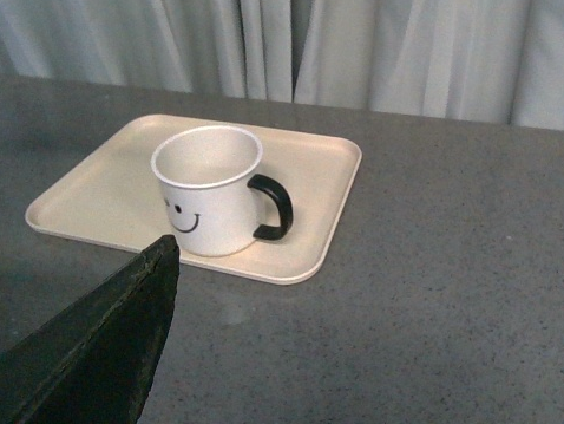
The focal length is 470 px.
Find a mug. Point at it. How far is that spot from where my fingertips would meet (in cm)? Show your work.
Where the fingertips would meet: pixel (372, 251), depth ≈ 10.0 cm
Mug: pixel (205, 164), depth ≈ 46.7 cm
Ahead = object depth - fingertip depth = 46.7 - 10.0 = 36.7 cm
Right of the fingertips ≈ -13.7 cm
Down from the fingertips ≈ -0.4 cm
Distance = √(ahead² + right² + down²) = √(36.7² + (-13.7)² + (-0.4)²) = 39.2 cm
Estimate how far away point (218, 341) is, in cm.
35.2
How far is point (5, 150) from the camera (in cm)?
58.7
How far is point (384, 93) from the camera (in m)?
0.63
